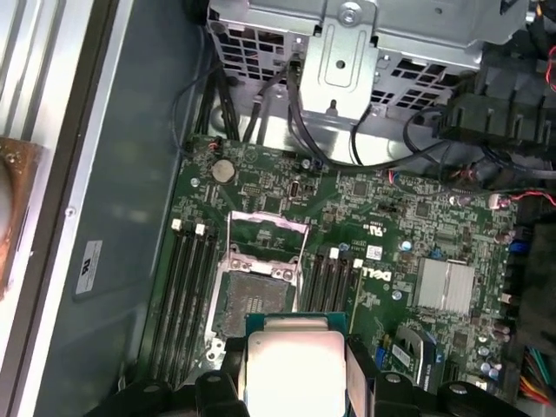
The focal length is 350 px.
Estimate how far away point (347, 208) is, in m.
0.31
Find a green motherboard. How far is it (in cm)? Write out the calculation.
Position in the image: (412, 264)
Edge pixels: (159, 255), (497, 314)
Size in the image = √((497 - 159)² + (314 - 255)²) = 343 px
Physical size ≈ 30.0 cm
Distance = focal length · physical size / size in the image = 350 · 30.0 / 343 = 30.6 cm
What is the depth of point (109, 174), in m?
0.20
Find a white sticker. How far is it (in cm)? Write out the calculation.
Position in the image: (89, 264)
Edge pixels: (83, 292), (94, 241)
Size in the image = √((94 - 83)² + (292 - 241)²) = 52 px
Physical size ≈ 3.0 cm
Distance = focal length · physical size / size in the image = 350 · 3.0 / 52 = 20.2 cm
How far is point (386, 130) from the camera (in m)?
0.33
